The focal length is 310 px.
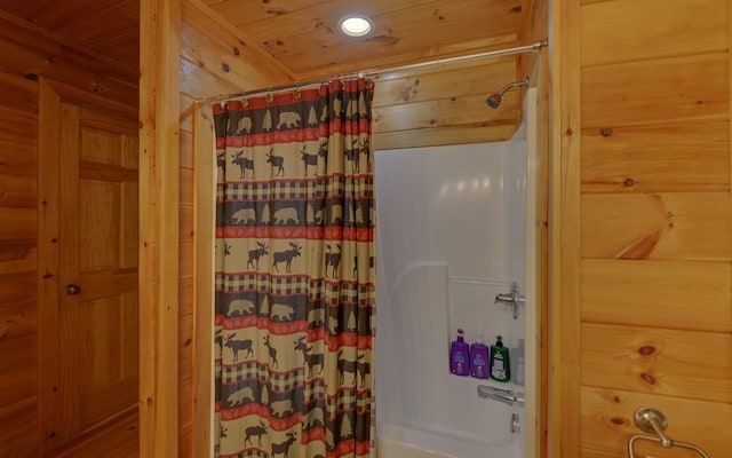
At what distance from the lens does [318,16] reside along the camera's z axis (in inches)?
53.2

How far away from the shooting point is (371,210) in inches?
43.4

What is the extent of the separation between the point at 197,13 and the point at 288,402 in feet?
5.26

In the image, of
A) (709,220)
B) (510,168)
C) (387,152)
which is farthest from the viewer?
(387,152)

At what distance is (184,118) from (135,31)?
0.97 metres

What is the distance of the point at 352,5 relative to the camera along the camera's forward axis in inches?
50.3

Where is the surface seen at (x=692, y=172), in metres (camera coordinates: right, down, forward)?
(0.77, -0.13, 0.73)

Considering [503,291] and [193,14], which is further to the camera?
[503,291]

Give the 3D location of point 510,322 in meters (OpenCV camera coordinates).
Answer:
(0.75, 0.48, 1.60)

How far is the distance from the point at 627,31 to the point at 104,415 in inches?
127

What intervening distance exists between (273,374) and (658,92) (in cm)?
146

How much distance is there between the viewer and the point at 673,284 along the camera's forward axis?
74 centimetres

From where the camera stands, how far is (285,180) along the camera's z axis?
120cm

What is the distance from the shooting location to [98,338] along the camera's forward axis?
2.05 metres

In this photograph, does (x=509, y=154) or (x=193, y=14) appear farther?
(x=509, y=154)

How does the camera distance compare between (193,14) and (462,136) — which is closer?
(193,14)

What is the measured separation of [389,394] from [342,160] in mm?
1348

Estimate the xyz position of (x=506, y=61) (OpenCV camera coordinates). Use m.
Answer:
(0.71, -0.85, 1.56)

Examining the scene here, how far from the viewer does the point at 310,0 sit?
1.26 meters

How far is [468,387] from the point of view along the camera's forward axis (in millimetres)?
1655

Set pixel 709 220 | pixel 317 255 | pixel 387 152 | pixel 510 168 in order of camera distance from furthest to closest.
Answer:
1. pixel 387 152
2. pixel 510 168
3. pixel 317 255
4. pixel 709 220

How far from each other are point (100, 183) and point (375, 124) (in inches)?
73.7

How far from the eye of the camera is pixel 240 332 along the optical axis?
4.06 feet
